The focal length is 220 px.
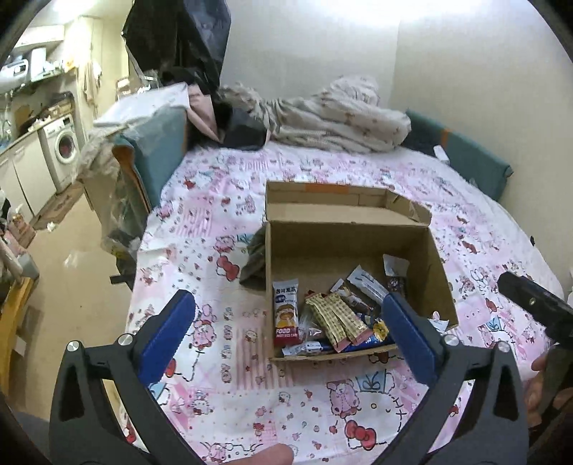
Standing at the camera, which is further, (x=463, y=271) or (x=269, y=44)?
(x=269, y=44)

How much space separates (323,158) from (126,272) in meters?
0.869

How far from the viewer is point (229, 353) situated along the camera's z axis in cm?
27.5

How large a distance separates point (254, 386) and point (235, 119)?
90.3 cm

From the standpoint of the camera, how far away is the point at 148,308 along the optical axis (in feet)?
1.037

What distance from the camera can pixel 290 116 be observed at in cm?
100.5

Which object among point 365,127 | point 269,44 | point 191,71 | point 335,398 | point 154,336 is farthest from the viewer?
point 269,44

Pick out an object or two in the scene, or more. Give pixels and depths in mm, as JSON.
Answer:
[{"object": "cardboard box", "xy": [438, 271], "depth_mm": 296}, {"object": "snacks", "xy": [331, 320], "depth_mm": 296}]

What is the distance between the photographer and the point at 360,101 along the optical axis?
0.916 m

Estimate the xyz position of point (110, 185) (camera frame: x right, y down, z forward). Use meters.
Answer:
(-0.594, -0.148, 0.554)

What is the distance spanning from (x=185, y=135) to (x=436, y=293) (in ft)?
3.077

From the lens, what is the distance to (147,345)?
0.062 meters

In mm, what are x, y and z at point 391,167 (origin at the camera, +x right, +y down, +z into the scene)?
(451, -270, 863)

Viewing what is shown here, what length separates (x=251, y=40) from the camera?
110.8cm

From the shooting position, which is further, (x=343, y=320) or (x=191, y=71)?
(x=191, y=71)

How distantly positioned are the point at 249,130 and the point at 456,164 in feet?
3.692

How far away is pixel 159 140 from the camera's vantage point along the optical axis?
1.561 ft

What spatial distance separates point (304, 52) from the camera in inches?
47.38
